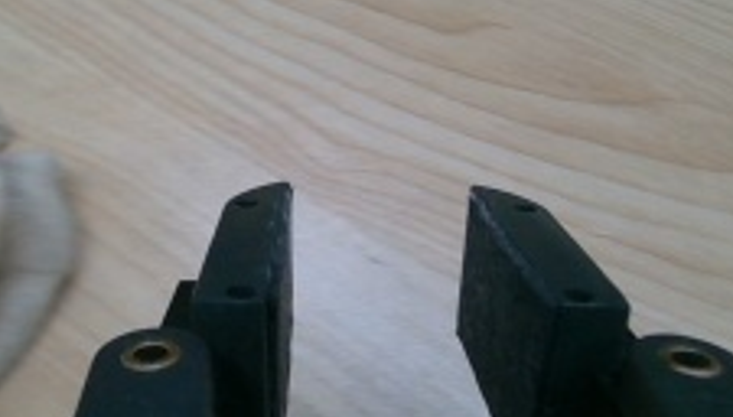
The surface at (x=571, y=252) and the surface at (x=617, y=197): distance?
0.091 metres.
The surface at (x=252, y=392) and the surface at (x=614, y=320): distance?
0.039 metres.
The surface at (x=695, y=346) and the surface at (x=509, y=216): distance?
0.029 metres.
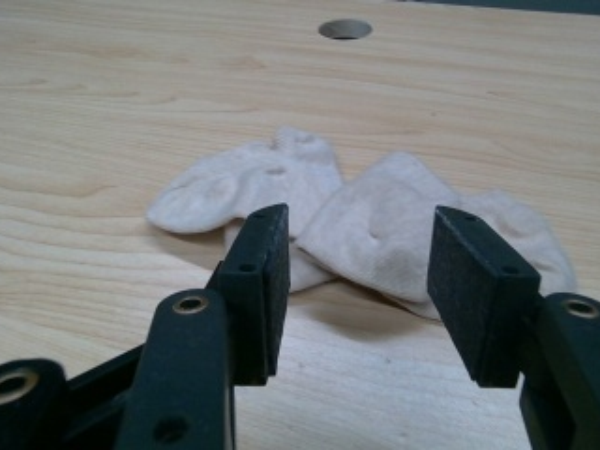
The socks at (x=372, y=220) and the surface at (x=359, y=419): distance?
0.077 metres.
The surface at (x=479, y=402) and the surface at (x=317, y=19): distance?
0.366 metres.
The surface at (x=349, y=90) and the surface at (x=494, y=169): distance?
0.122 metres.
